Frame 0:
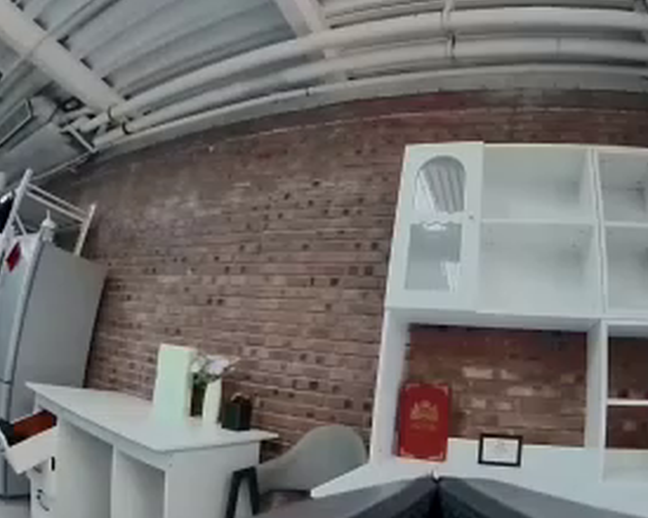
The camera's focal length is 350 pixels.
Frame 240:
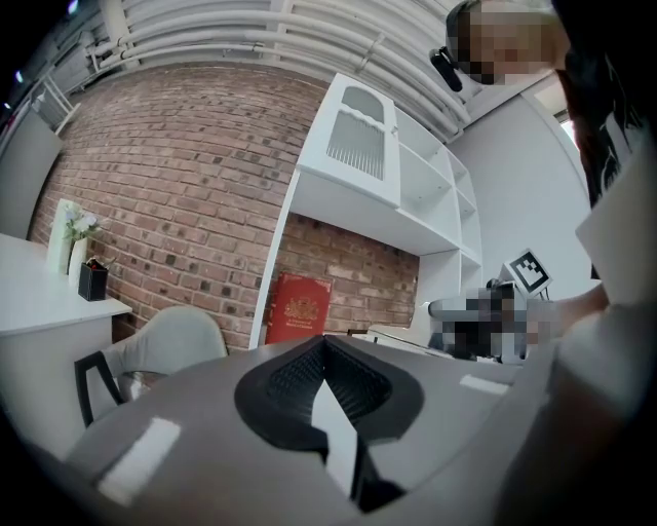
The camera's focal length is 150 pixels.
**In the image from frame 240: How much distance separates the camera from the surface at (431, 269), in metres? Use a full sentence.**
Along the camera's viewing axis, the surface at (431, 269) is 0.68 meters out.

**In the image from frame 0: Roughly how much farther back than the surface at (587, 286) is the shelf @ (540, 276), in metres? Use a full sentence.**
The shelf @ (540, 276) sits deeper in the scene than the surface at (587, 286), by 0.20 meters.

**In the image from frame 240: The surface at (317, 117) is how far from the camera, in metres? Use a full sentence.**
Seen from the camera, the surface at (317, 117) lies at a depth of 0.36 meters.

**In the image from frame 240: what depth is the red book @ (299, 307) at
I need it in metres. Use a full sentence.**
Looking through the camera, the red book @ (299, 307) is about 0.48 meters away.

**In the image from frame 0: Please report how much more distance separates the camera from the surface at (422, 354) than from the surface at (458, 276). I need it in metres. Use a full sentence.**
Behind the surface at (458, 276), at a greater camera distance, sits the surface at (422, 354), by 0.27 meters.

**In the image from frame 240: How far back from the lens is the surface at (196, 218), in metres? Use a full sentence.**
Relative to the camera, the surface at (196, 218) sits at a depth of 0.50 meters.

